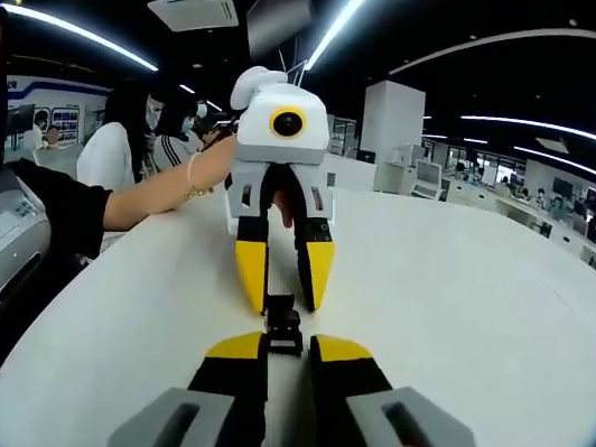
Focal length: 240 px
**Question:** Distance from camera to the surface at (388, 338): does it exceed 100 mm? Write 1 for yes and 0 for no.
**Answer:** 1

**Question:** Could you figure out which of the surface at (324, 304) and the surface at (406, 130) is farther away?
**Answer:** the surface at (406, 130)

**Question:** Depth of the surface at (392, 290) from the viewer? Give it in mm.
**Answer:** 203 mm

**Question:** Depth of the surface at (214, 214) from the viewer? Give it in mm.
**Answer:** 364 mm

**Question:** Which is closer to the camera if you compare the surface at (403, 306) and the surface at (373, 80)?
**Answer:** the surface at (403, 306)

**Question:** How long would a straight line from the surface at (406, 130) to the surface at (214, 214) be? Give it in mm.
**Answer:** 4966 mm

